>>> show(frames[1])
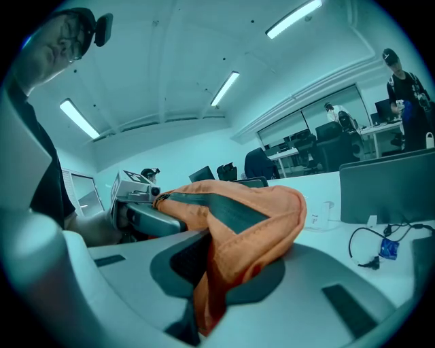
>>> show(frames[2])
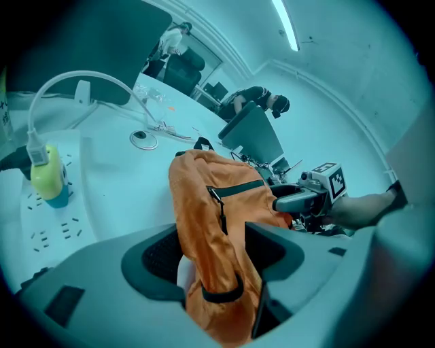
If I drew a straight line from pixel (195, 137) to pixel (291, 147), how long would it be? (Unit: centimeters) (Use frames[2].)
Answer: 225
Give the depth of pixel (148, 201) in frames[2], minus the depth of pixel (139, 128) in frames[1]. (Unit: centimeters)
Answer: -243
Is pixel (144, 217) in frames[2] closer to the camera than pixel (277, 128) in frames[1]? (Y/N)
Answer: Y
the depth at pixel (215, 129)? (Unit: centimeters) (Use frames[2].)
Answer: 60
